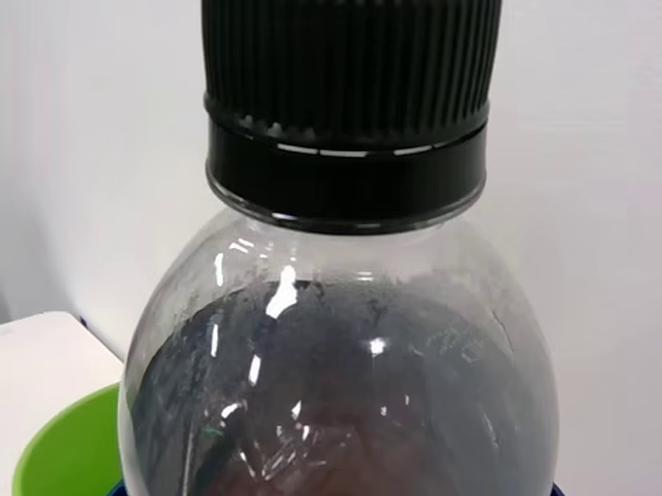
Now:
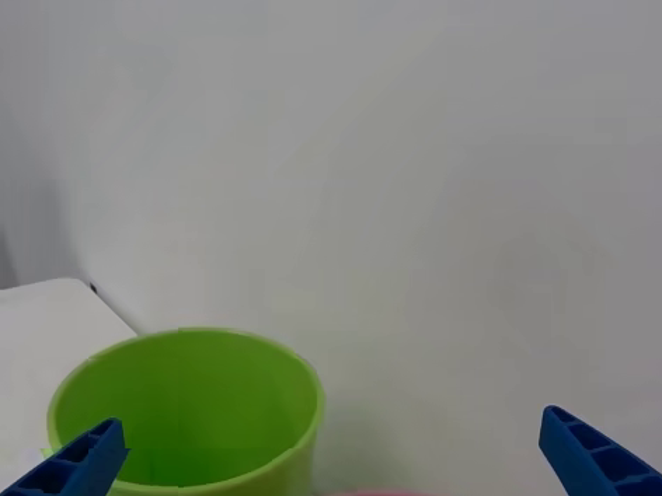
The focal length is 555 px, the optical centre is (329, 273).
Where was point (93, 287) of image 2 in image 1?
[82, 320]
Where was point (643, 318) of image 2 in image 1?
[625, 348]
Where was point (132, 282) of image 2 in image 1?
[118, 315]
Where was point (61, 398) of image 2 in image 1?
[27, 462]
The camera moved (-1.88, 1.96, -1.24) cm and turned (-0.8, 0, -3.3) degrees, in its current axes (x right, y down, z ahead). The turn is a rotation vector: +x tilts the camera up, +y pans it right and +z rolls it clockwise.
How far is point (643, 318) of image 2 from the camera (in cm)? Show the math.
Same point in image 1: (625, 348)
Lens distortion: small
Corrected for the turn = (625, 348) rotated by (0.8, 0, 3.3) degrees = (620, 357)
Parallax in y = 357 − 318 = 39 px
Pixels from centre = 357 − 273 = 84 px
Depth = (focal length × move down − pixels from centre × move ahead) ÷ parallax = (555 × 1.96 − 84 × (-1.24)) ÷ 39 = (1087.8 − (-104.16)) ÷ 39 = 1191.96 ÷ 39 = 30.6 cm
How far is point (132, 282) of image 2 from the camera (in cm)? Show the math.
Same point in image 1: (118, 315)
Lens distortion: small
Corrected for the turn = (118, 315) rotated by (0.8, 0, 3.3) degrees = (116, 295)
Parallax in x = 116 − 132 = -16 px
Pixels from centre = 116 − 329 = -213 px
Depth = (focal length × move right − pixels from centre × move ahead) ÷ parallax = (555 × (-1.88) − (-213) × (-1.24)) ÷ (-16) = (-1043.4 − 264.12) ÷ (-16) = -1307.52 ÷ (-16) = 81.7 cm
